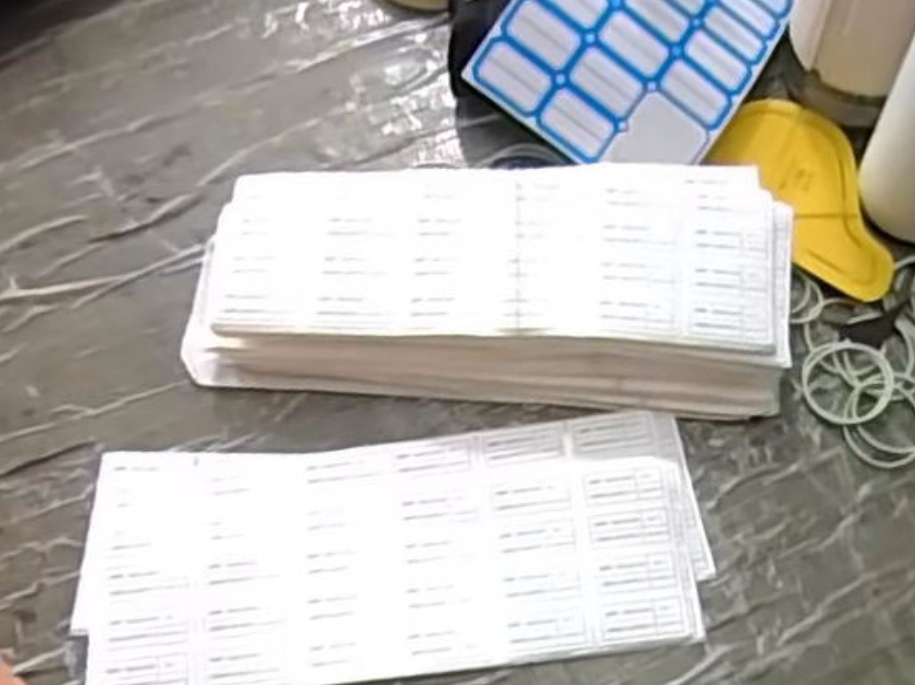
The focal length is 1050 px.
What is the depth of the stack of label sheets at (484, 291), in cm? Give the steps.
Edges: (202, 272), (790, 299)
Actual span ≈ 28.0 cm
Span in pixels = √((790 - 202)² + (299 - 272)²) = 589 px
Depth = focal length · actual span / span in pixels = 1050 · 28.0 / 589 = 49.9 cm
